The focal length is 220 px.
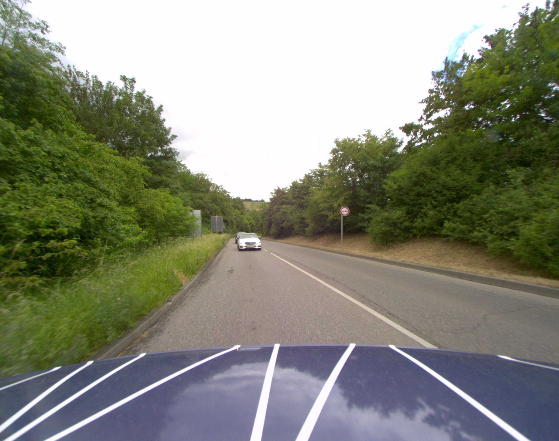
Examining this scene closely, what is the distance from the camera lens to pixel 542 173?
295 inches

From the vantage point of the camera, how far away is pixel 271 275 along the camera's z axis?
27.0 feet

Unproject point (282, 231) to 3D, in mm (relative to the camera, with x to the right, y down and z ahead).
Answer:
(455, 2049, 41023)

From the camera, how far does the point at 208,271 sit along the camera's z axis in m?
9.35

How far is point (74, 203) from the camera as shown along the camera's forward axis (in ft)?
16.8

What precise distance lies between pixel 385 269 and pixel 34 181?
10.2 m

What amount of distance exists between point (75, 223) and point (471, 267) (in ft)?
37.0

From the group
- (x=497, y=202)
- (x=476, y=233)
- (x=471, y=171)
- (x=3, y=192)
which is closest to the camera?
(x=3, y=192)

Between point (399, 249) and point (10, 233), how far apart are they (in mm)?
13265

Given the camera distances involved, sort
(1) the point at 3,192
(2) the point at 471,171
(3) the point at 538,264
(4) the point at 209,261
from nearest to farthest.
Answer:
1. (1) the point at 3,192
2. (3) the point at 538,264
3. (2) the point at 471,171
4. (4) the point at 209,261

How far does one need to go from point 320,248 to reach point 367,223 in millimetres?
3982

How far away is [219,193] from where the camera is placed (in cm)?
6725

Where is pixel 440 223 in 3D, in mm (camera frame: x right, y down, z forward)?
(7107, 153, 9967)

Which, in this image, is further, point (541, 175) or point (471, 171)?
point (471, 171)

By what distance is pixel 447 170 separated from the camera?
9967 millimetres

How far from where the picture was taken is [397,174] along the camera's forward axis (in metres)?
12.3

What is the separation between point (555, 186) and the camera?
6.19m

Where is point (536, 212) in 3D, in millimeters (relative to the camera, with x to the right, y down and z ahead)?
(7064, -203, 6249)

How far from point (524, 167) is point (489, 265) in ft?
14.7

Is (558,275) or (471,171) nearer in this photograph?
(558,275)

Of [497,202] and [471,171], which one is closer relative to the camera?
[497,202]

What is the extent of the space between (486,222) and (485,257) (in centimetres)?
132

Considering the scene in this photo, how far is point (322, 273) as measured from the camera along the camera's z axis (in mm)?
8276
